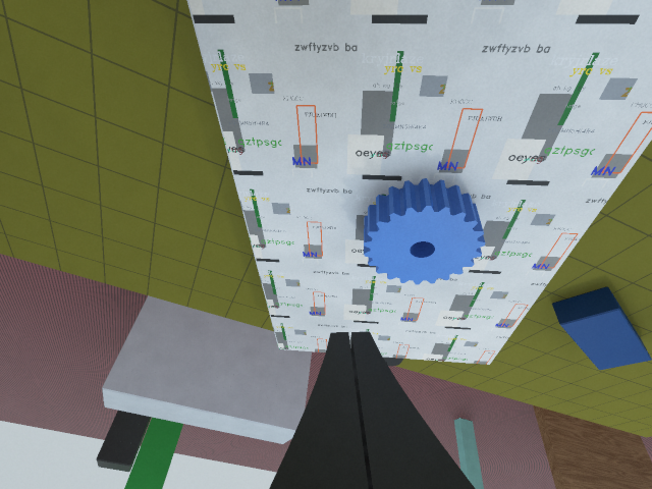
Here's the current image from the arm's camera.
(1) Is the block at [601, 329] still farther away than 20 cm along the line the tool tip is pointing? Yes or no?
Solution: No
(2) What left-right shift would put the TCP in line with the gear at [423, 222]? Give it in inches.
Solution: 1.3 in to the right
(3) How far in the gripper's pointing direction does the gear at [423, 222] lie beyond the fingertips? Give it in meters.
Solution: 0.039 m
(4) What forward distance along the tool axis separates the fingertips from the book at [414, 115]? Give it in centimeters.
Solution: 4.4 cm
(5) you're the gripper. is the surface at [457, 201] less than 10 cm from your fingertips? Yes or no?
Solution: Yes
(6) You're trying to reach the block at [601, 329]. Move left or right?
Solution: Right
